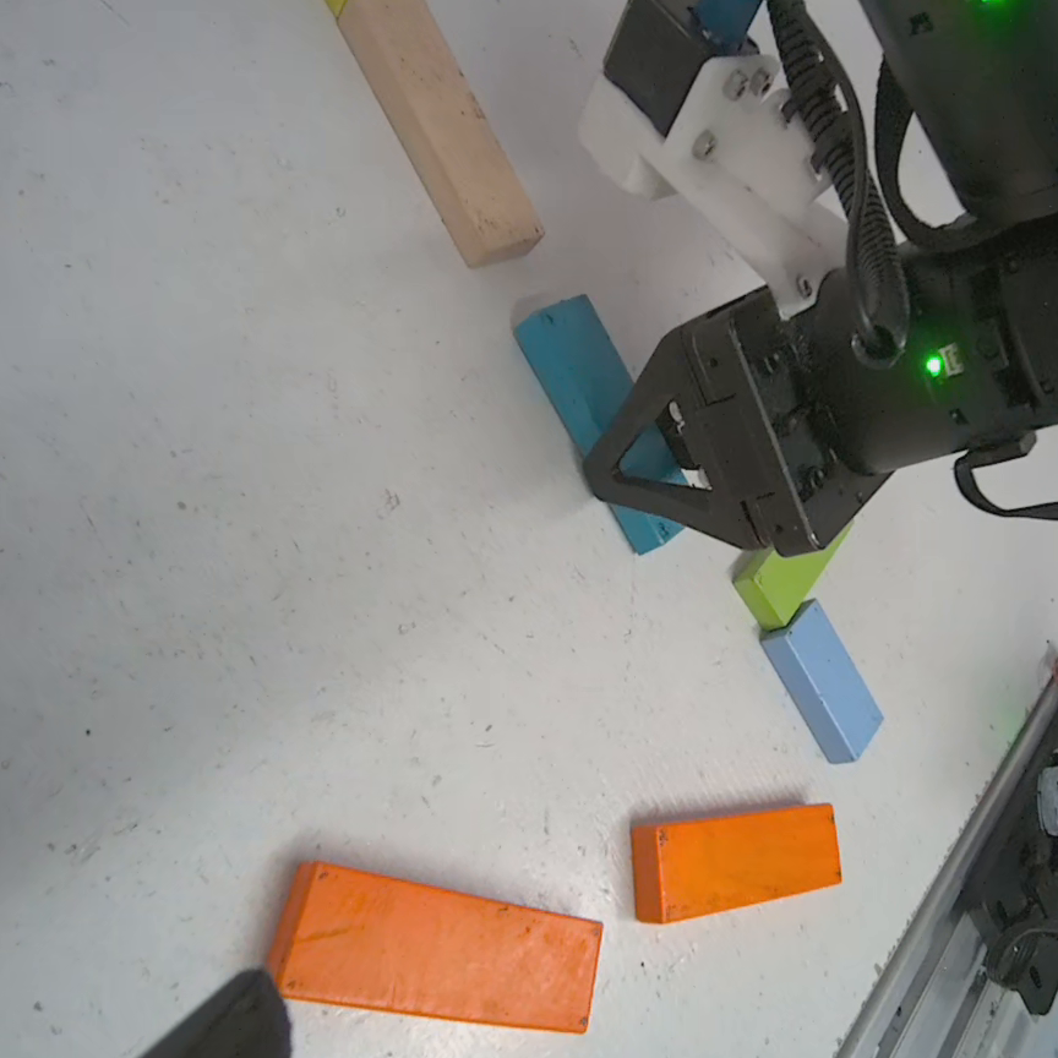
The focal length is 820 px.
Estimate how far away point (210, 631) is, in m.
0.21
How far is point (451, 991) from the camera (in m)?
0.22
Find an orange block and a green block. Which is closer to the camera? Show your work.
Orange block: pixel (387, 944), depth ≈ 21.1 cm
Green block: pixel (763, 592), depth ≈ 33.6 cm
Depths: 21.1 < 33.6
Closer to the camera: orange block
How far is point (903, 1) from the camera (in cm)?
14.9
